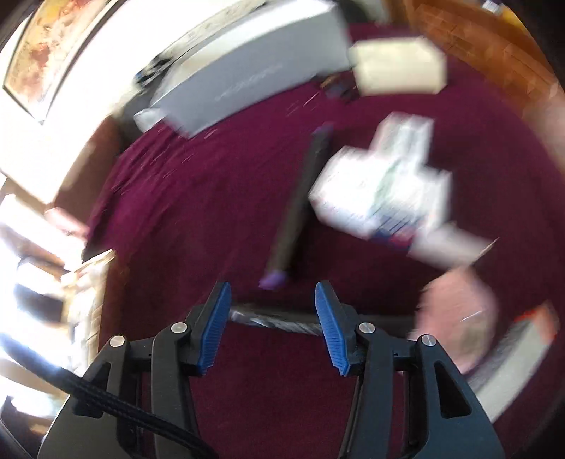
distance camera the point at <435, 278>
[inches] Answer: 3.9 in
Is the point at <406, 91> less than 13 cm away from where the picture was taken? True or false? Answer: false
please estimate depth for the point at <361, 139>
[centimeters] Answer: 16.9 cm
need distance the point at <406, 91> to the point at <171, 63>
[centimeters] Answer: 155.1 cm
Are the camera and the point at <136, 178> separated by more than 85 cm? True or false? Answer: false
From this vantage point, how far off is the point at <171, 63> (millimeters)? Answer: 1030 mm
